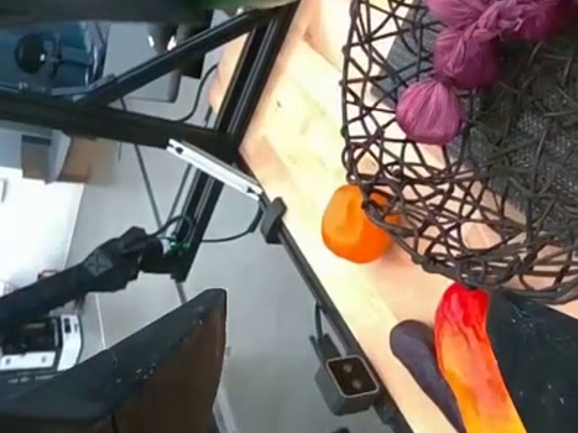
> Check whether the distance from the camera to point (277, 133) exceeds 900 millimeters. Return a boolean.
false
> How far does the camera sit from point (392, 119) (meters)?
0.377 meters
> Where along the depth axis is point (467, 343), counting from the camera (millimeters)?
314 millimeters
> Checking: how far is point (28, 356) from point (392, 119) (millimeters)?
5630 millimeters
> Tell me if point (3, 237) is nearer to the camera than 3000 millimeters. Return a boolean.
false
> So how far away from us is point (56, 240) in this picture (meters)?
5.793 meters
